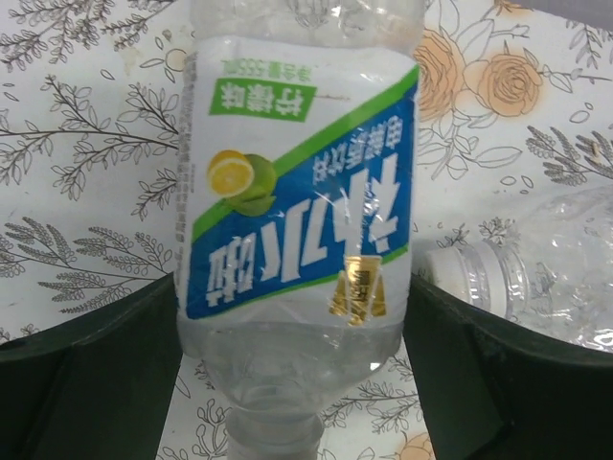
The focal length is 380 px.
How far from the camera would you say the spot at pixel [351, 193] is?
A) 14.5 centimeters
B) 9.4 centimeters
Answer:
B) 9.4 centimeters
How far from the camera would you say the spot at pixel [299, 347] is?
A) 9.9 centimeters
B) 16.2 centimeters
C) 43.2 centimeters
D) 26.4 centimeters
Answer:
A) 9.9 centimeters
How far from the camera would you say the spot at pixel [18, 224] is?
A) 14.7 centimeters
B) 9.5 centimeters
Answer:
A) 14.7 centimeters
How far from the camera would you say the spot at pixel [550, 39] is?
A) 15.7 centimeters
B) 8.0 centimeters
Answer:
A) 15.7 centimeters
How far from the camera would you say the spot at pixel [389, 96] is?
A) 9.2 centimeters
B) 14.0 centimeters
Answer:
A) 9.2 centimeters
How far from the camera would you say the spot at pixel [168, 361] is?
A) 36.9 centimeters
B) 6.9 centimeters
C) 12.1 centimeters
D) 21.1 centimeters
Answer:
C) 12.1 centimeters
